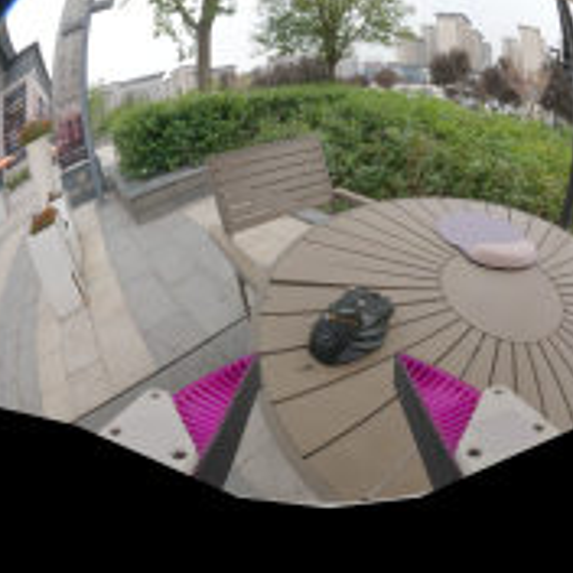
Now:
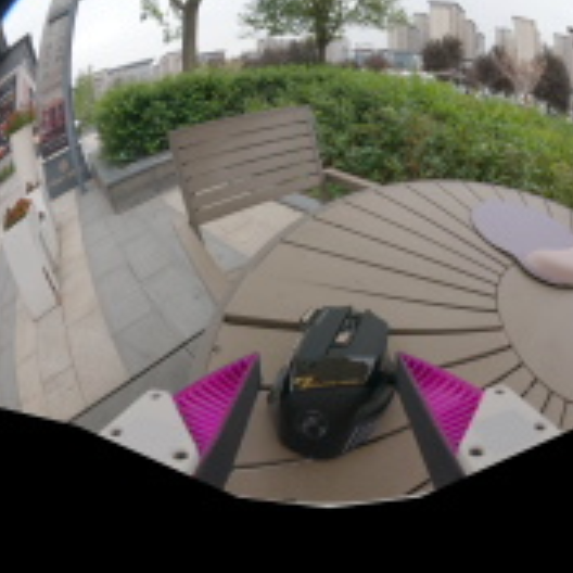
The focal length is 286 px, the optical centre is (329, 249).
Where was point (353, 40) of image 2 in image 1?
[362, 55]
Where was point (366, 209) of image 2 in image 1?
[360, 220]
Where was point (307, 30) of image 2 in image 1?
[317, 49]
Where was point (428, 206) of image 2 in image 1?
[405, 217]
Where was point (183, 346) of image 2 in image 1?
[210, 341]
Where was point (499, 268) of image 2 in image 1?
[448, 256]
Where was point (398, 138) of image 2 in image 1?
[402, 157]
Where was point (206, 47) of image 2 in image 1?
[218, 63]
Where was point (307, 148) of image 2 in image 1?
[319, 171]
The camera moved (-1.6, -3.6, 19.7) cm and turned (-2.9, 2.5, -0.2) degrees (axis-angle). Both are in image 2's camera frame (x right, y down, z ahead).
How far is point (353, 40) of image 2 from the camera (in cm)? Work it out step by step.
Same point in image 1: (362, 55)
Lens distortion: too large to triangulate
Estimated depth: about 528.3 cm
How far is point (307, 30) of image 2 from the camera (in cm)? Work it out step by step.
Same point in image 1: (317, 49)
Lens distortion: too large to triangulate
Estimated depth: about 487.4 cm
